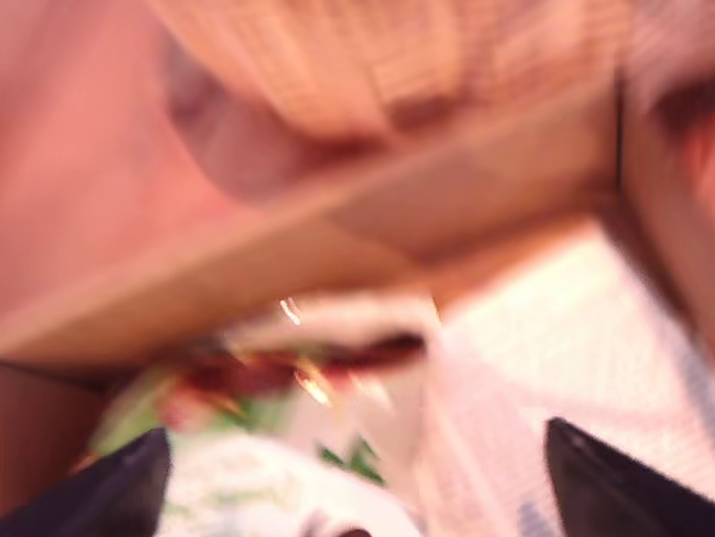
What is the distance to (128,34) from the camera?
329 millimetres

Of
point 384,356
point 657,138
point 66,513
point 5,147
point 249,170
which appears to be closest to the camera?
point 66,513

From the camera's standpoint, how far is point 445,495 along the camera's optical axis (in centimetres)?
20.8

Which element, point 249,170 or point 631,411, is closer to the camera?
point 631,411

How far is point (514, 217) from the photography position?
0.223 m

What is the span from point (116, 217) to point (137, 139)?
0.122 feet

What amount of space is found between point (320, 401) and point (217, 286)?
0.159ft

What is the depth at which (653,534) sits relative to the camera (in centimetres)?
9.4

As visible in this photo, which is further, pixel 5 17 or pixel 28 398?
pixel 5 17

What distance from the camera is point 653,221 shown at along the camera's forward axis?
8.04 inches

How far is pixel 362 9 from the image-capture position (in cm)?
16.4

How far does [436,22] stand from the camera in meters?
0.168

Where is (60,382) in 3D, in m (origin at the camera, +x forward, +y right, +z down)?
(0.235, -0.103, 0.039)

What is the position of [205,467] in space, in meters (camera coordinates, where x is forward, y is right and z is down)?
(0.181, -0.041, 0.053)

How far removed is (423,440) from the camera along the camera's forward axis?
21.6 cm

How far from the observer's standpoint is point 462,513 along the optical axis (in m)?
0.205

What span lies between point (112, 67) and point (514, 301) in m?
0.220

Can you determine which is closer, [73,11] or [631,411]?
[631,411]

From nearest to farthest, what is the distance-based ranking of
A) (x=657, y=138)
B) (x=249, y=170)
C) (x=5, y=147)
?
(x=657, y=138) → (x=249, y=170) → (x=5, y=147)

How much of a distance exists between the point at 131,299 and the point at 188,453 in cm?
5.0

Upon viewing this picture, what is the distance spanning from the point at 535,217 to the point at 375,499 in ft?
0.360

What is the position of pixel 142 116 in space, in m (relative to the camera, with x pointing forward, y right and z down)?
(0.307, -0.096, -0.067)
